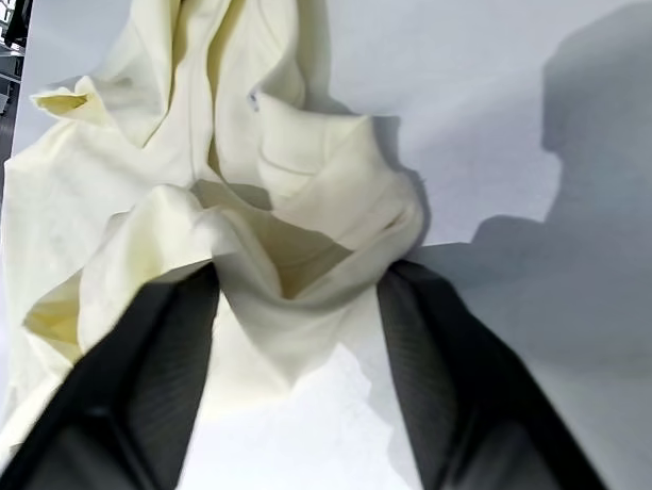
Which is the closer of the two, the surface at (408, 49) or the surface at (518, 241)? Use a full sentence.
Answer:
Of the surface at (518, 241) and the surface at (408, 49), the one nearer the lens is the surface at (518, 241).
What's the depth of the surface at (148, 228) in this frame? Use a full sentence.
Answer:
The range from the camera to the surface at (148, 228) is 127 mm.
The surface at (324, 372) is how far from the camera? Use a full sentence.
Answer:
The distance between the lens and the surface at (324, 372) is 105 mm.
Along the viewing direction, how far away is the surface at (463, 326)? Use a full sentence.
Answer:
Judging by eye, the surface at (463, 326) is 61 mm from the camera.
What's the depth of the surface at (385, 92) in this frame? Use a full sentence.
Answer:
The surface at (385, 92) is at a depth of 114 mm.
